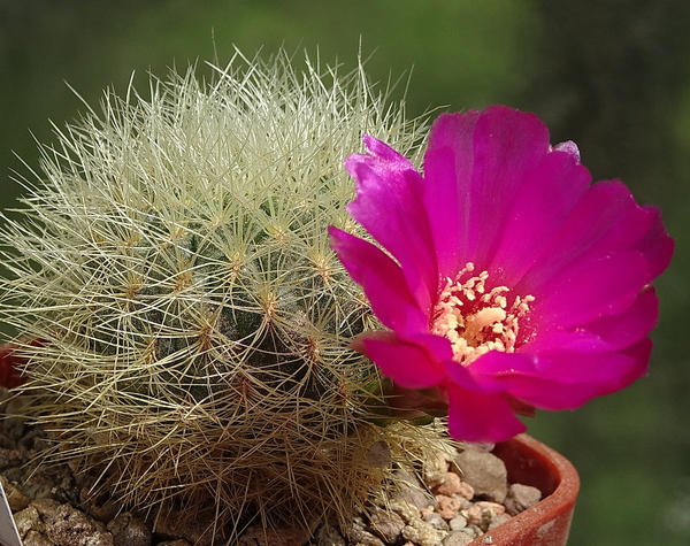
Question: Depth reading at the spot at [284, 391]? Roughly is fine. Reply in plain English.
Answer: The spot at [284, 391] has a depth from the camera of 16 centimeters.

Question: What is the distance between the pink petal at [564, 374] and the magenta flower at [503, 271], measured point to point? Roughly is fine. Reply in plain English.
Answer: distance from the pink petal at [564, 374] to the magenta flower at [503, 271] is roughly 2 centimeters

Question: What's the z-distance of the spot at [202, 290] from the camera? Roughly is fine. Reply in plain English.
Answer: The picture puts the spot at [202, 290] at a depth of 16 centimeters.

